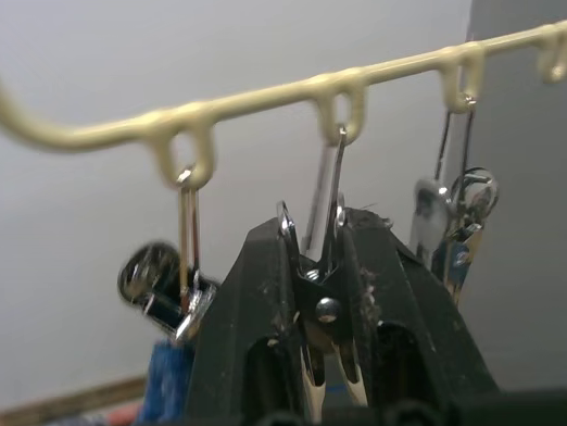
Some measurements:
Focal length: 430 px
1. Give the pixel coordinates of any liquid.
I don't see any liquid in this image.
2. Give the pixel coordinates of a metal clip.
[332, 216]
